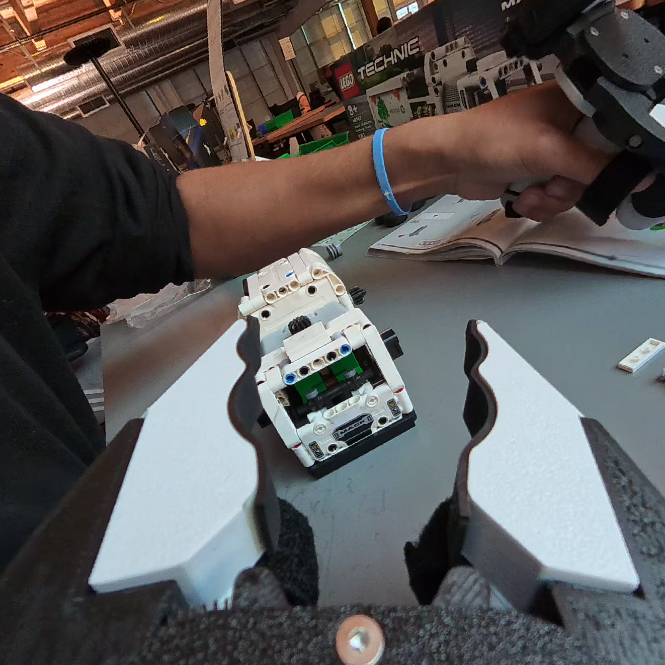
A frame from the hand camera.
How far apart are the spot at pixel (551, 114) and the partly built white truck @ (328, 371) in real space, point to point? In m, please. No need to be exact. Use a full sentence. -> Taking depth into account, the spot at pixel (551, 114) and the partly built white truck @ (328, 371) are 0.21 m apart.
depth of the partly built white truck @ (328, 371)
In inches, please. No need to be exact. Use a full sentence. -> Along the camera's viewing axis, the partly built white truck @ (328, 371) is 9 in out.
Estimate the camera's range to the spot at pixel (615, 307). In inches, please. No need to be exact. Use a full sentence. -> The depth of the spot at pixel (615, 307) is 9 in.
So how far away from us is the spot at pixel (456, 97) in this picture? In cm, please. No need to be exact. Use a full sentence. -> Along the camera's viewing axis, the spot at pixel (456, 97) is 49 cm out.
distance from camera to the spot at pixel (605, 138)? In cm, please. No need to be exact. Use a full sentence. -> The spot at pixel (605, 138) sits 23 cm from the camera.
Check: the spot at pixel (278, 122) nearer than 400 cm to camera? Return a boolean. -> false
